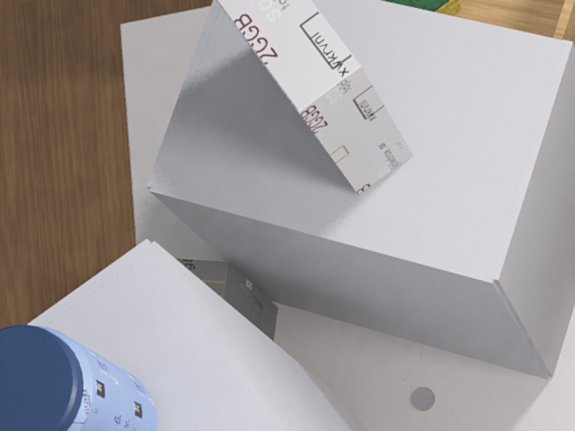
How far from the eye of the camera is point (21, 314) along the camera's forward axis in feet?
9.485

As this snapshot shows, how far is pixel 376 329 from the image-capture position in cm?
182.9

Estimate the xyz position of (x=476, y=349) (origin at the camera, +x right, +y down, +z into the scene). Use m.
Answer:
(0.187, 0.133, 1.749)

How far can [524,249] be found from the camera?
148.4 centimetres

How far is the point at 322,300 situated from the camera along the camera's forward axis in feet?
5.795

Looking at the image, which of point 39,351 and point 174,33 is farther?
point 174,33

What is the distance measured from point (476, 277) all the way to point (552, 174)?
14.9cm

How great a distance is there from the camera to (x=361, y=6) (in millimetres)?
1516

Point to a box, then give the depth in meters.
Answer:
[322, 85], 1.279 meters

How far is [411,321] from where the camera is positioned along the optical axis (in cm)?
171.7

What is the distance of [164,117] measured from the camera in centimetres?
197.5

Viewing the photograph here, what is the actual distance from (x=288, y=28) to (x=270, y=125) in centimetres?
21.6

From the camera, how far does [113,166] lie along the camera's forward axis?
292.6 centimetres

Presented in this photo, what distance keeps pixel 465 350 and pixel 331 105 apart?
21.35 inches

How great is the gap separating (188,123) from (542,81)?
12.00 inches

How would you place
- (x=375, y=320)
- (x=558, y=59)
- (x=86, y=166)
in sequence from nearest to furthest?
1. (x=558, y=59)
2. (x=375, y=320)
3. (x=86, y=166)

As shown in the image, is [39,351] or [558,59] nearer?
[39,351]

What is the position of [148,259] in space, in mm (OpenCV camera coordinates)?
(-97, 31, 1232)
